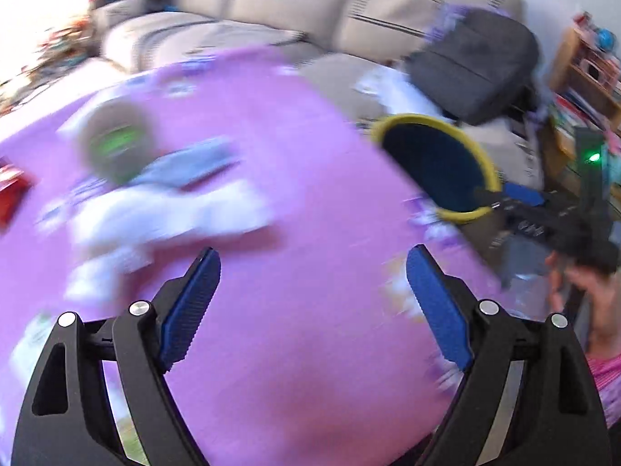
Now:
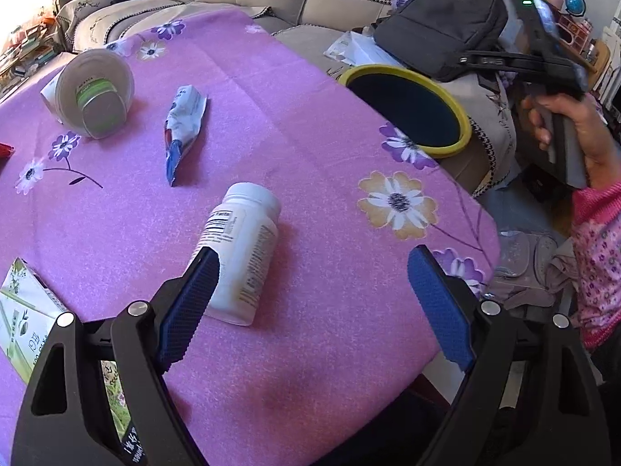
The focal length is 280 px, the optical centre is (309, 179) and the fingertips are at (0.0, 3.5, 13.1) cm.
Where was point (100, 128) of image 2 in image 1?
[123, 177]
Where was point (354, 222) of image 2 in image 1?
[373, 304]
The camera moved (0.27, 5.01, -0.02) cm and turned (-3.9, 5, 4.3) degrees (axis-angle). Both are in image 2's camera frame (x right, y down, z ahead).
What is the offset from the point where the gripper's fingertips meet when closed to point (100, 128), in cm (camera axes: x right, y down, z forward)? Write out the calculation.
Match in image 1: (123, 177)
Lens distortion: too large to triangulate
Depth ≈ 22.5 cm
Right of the camera ≈ -21.6 cm
Down from the camera ≈ -5.3 cm
From the fingertips = (right, down, depth) - fingertips = (-21.6, -5.3, 22.5) - (0.0, 3.5, 13.1) = (-21.6, -8.8, 9.4) cm
Between the fingers? no
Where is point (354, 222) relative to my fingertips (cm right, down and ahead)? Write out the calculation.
Match in image 1: (373, 304)
Lens distortion: too large to triangulate
Depth ≈ 21.9 cm
Right of the camera = (x - centre x) * depth / focal length = (354 - 309) * 21.9 / 280 = 3.5 cm
Down from the camera = (y - centre y) * depth / focal length = (222 - 179) * 21.9 / 280 = 3.4 cm
From the fingertips = (right, down, depth) - fingertips = (3.5, 3.4, 21.9) - (0.0, 3.5, 13.1) = (3.5, -0.1, 8.8) cm
Between the fingers? no
